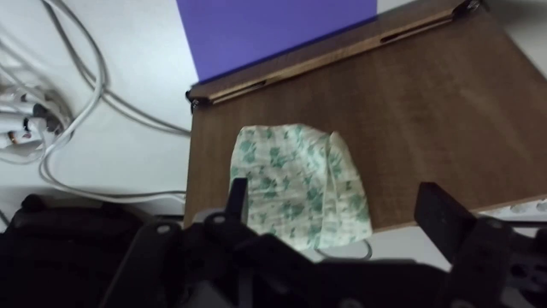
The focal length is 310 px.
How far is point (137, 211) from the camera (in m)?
0.645
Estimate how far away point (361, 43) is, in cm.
38.7
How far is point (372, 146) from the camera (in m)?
0.326
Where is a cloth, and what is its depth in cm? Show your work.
Position in the image: (295, 184)
Opposite edges: (291, 124), (305, 250)
Size in the image = sqrt((305 - 291)**2 + (250 - 124)**2) = 127 px
Physical size ~ 13.7 cm
Depth = focal length * physical size / size in the image = 310 * 13.7 / 127 = 33.4 cm
